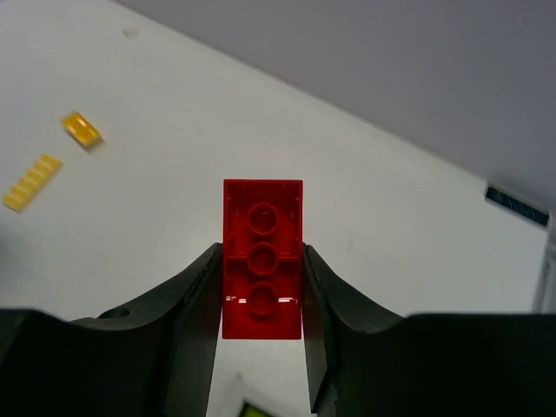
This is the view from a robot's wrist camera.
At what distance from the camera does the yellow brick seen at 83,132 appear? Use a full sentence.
The depth of the yellow brick seen at 83,132 is 538 mm.
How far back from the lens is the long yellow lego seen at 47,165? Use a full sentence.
In camera coordinates, the long yellow lego seen at 47,165 has a depth of 524 mm.
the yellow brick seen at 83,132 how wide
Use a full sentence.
Width-wise, the yellow brick seen at 83,132 comes in at 33 mm.
